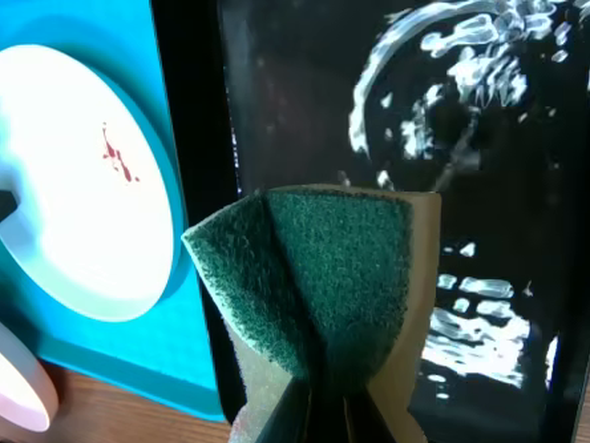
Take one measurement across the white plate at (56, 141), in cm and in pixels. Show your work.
True span ≈ 19.6 cm
Opposite edges: (12, 48), (130, 319)
Span in pixels = √((130 - 12)² + (319 - 48)²) = 296 px
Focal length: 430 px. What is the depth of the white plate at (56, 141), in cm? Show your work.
Distance from the camera = focal length × true span / span in pixels = 430 × 19.6 / 296 = 28.5 cm
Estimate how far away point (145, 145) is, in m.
0.259
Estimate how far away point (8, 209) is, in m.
0.330
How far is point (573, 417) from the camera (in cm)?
18.0
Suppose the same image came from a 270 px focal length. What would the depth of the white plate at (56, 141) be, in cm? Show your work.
Distance from the camera = focal length × true span / span in pixels = 270 × 19.6 / 296 = 17.9 cm
